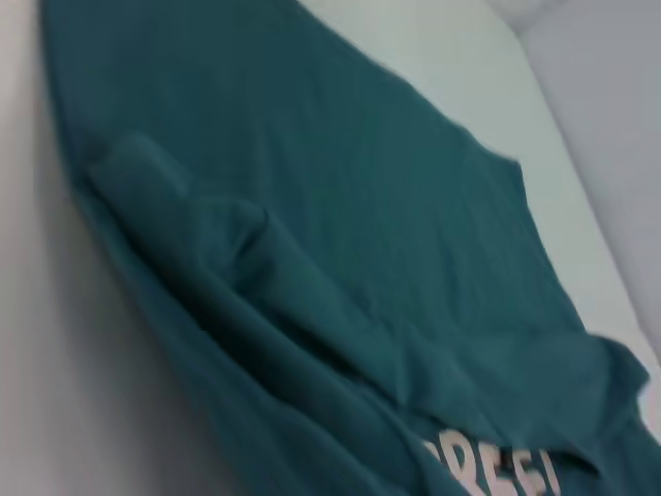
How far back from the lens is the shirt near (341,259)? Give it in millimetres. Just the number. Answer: 340
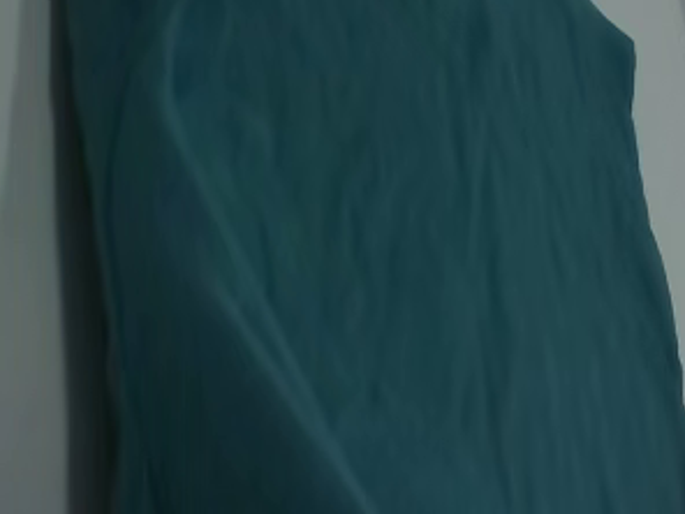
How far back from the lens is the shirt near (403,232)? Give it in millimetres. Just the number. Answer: 436
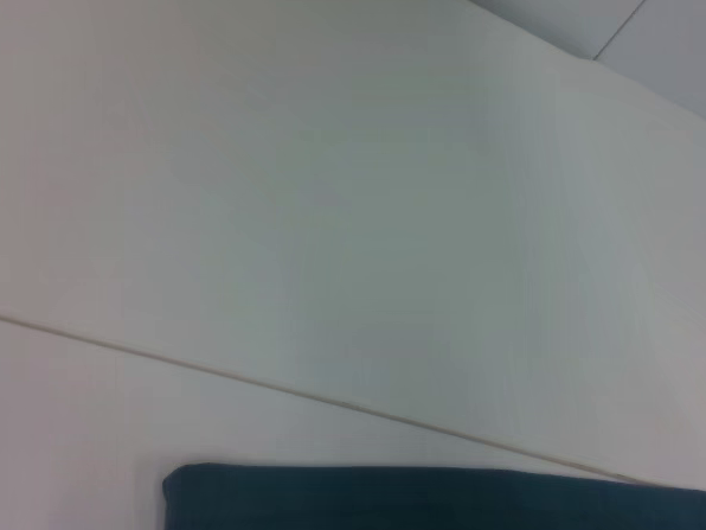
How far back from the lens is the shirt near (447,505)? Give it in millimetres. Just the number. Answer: 328
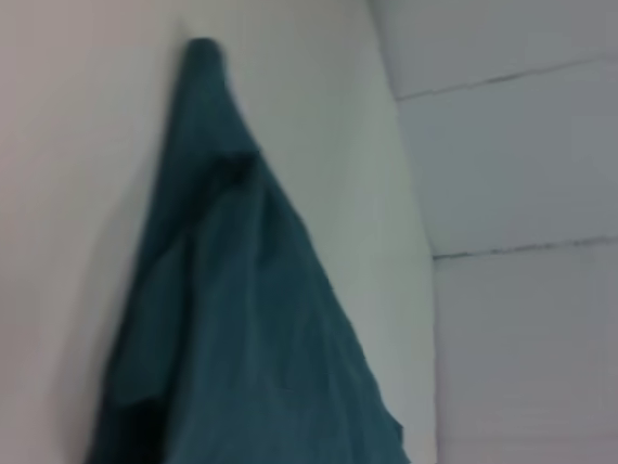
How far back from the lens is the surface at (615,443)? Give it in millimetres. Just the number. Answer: 938
